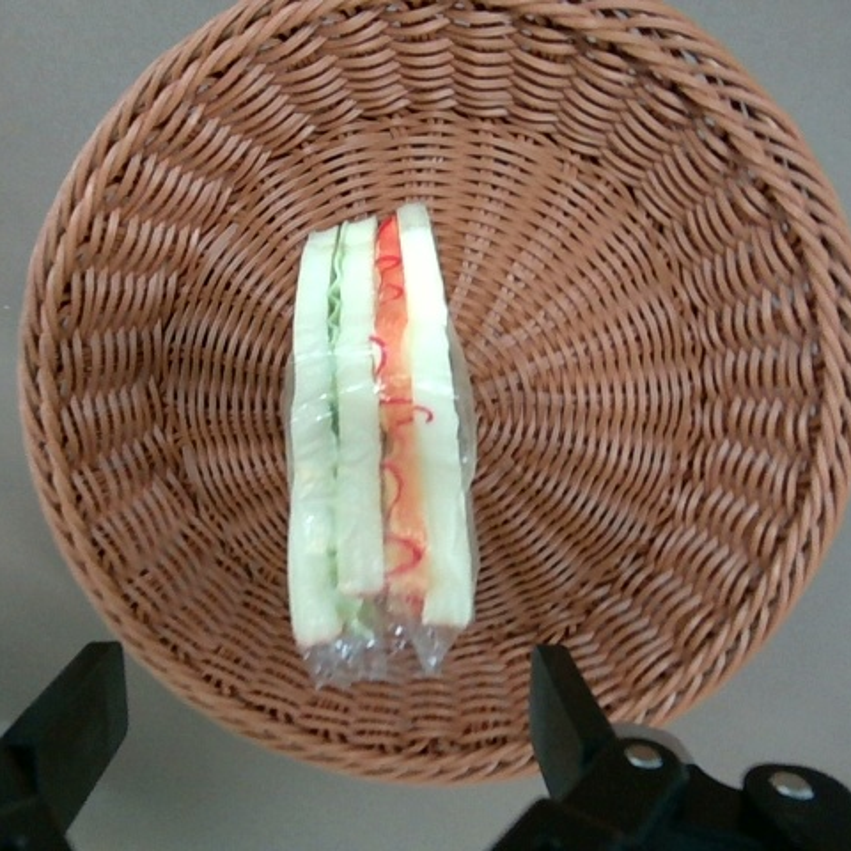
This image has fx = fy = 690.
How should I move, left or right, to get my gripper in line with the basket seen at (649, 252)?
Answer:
right
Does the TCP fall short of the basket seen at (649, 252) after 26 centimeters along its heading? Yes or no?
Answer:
no
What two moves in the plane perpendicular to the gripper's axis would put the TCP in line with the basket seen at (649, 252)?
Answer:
11.3 centimeters right / 10.4 centimeters up
